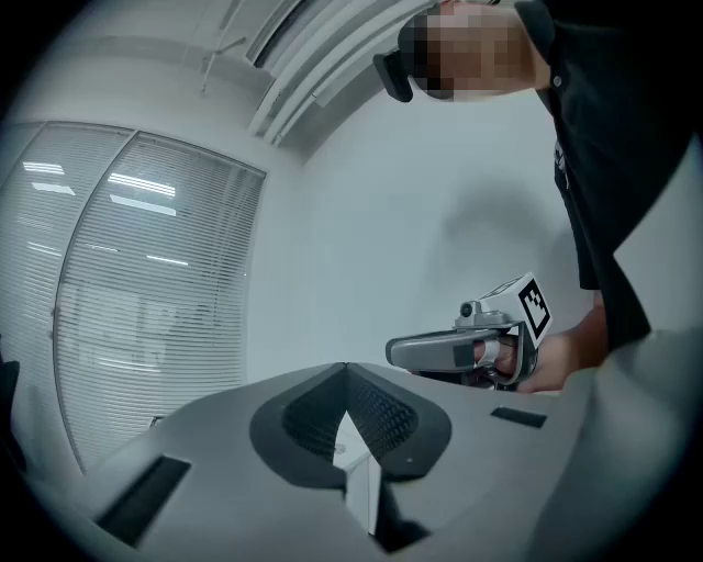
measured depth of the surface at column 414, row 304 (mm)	569
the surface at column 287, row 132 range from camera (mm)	1112
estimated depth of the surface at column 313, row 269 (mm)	990
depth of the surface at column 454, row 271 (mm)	496
